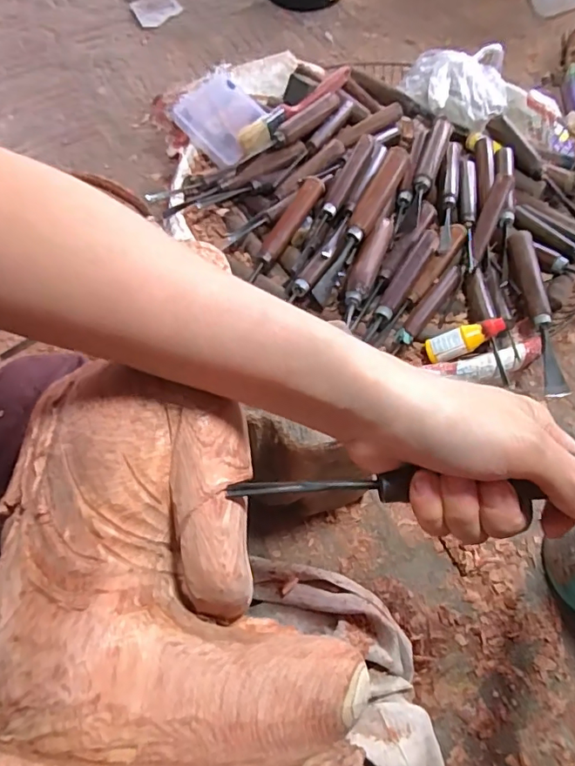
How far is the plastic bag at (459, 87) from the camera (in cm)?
64.5
